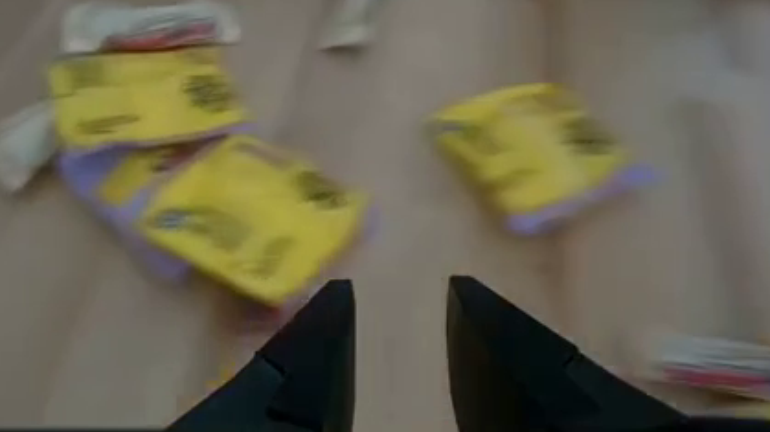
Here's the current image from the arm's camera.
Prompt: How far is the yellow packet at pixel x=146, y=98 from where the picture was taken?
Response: about 26.1 centimeters

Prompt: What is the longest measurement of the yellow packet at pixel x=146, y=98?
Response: about 7.7 centimeters

